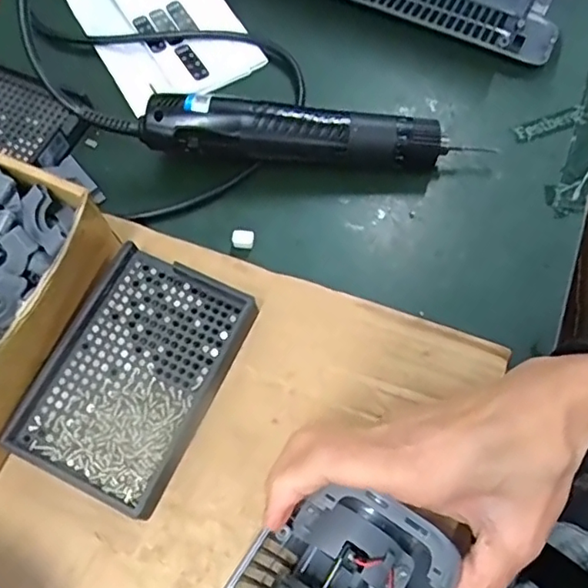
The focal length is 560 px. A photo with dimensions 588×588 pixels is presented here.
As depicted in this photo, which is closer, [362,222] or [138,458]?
[138,458]

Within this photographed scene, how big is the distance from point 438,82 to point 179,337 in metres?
0.28

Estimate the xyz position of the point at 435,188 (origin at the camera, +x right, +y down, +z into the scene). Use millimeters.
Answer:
(99, -74, 395)

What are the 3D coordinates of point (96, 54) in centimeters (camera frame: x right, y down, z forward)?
(-15.3, -18.6, 43.6)

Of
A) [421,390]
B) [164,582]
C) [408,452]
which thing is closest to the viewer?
[408,452]

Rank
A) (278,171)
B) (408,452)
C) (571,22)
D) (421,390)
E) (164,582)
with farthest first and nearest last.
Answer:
(571,22) → (278,171) → (421,390) → (164,582) → (408,452)

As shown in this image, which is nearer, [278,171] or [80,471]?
[80,471]

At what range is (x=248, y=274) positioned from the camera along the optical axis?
0.36 metres

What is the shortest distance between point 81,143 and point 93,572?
11.05 inches

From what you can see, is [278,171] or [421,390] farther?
[278,171]

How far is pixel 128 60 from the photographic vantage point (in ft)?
1.43

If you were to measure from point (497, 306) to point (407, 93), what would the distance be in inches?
6.95

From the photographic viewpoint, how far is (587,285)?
599 mm

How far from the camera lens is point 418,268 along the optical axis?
382mm

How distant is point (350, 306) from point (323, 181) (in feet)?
0.30

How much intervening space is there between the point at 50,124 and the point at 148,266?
0.459 ft

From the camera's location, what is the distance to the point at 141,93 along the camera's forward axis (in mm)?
423

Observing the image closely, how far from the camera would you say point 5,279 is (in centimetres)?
29.0

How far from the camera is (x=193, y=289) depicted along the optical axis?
0.34 m

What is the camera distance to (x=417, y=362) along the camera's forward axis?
34.2 centimetres

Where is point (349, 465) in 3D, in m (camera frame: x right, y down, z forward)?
(0.023, 0.072, 0.236)

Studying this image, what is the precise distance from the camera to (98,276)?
345 millimetres

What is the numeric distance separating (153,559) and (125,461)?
54 mm
